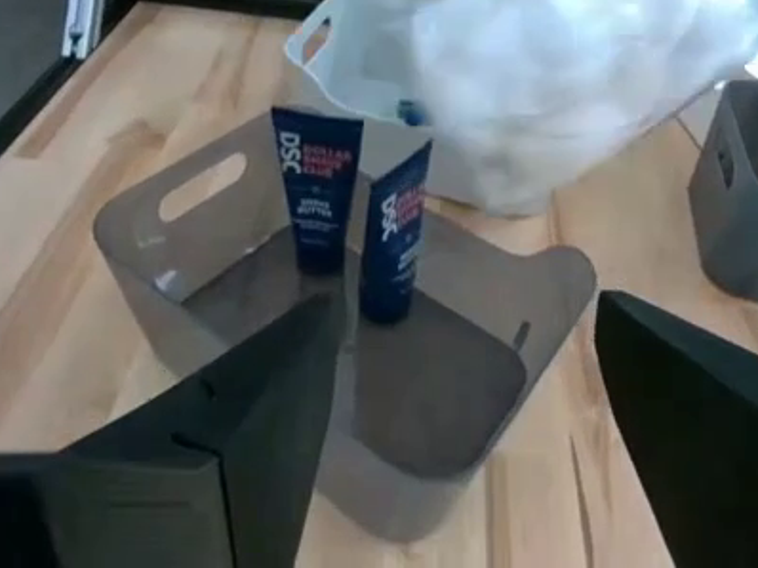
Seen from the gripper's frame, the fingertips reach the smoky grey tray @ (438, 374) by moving 0.2 cm left, 13.2 cm down and 17.7 cm forward.
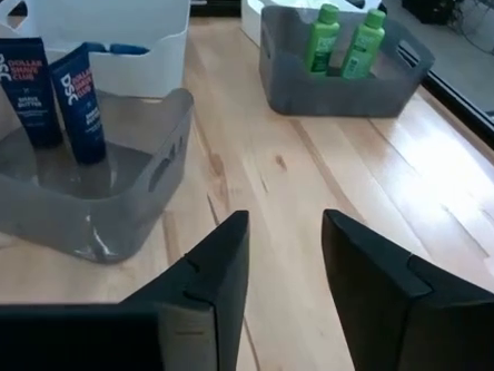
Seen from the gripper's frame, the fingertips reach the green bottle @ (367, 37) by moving 12.8 cm right, 4.9 cm up and 39.3 cm forward.
